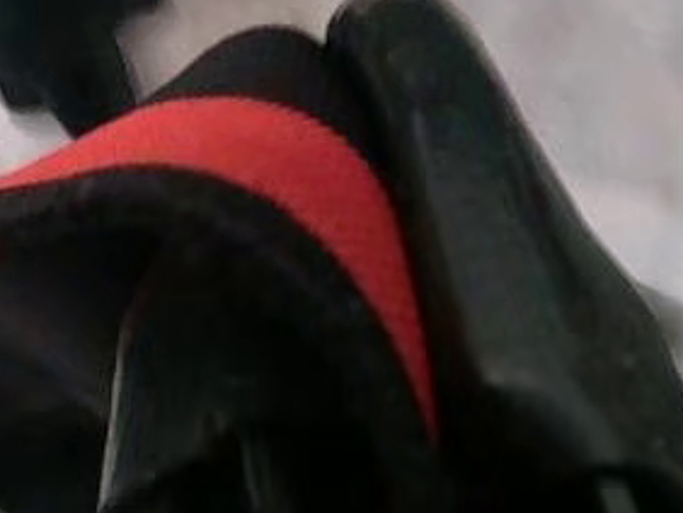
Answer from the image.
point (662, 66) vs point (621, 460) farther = point (662, 66)
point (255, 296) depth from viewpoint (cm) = 9.0
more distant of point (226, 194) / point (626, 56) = point (626, 56)
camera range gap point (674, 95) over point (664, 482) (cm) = 87.7
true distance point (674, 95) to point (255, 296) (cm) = 94.2
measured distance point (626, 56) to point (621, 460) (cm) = 94.4
